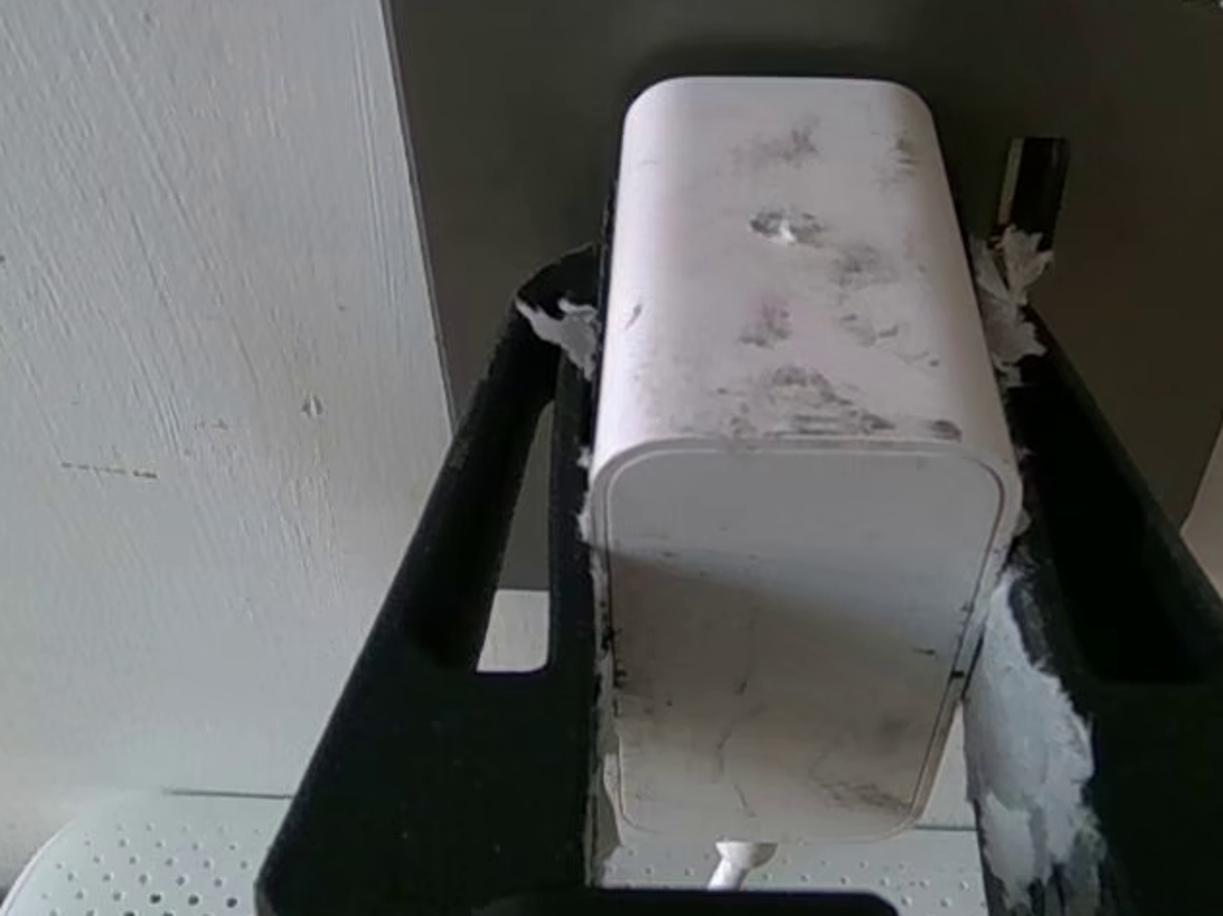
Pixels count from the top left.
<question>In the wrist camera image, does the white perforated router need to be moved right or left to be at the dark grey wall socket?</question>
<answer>right</answer>
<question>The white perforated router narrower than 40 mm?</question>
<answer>yep</answer>
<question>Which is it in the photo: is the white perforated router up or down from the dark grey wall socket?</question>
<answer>down</answer>
